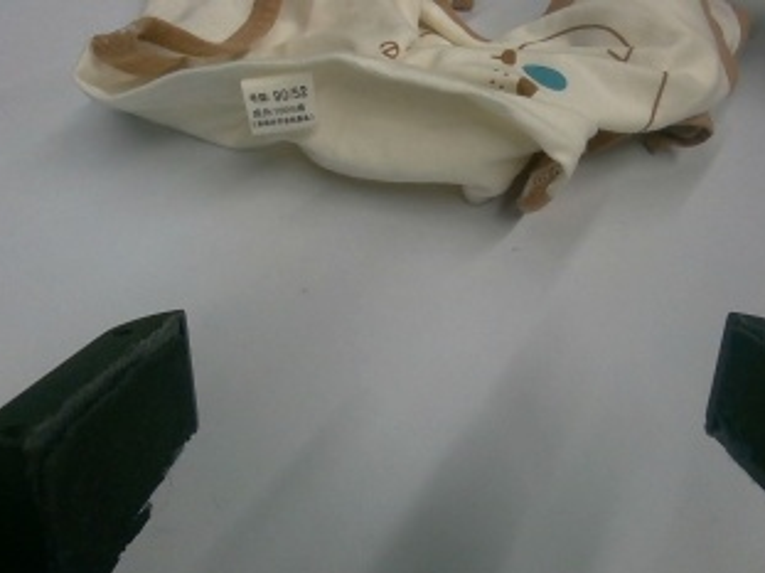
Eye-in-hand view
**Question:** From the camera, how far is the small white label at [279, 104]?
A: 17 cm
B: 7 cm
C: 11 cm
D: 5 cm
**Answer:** A

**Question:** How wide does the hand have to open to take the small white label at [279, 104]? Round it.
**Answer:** 2 cm

